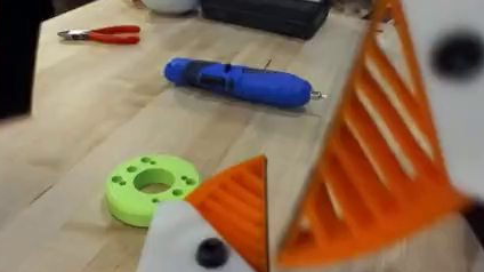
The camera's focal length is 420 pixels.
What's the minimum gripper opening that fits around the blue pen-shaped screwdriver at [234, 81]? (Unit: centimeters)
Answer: About 4.4 cm
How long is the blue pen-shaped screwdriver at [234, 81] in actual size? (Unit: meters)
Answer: About 0.231 m
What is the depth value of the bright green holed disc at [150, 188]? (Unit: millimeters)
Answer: About 412 mm
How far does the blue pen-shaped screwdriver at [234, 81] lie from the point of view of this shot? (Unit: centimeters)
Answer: About 55.7 cm
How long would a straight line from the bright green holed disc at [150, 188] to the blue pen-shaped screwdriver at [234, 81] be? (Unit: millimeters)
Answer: About 209 mm
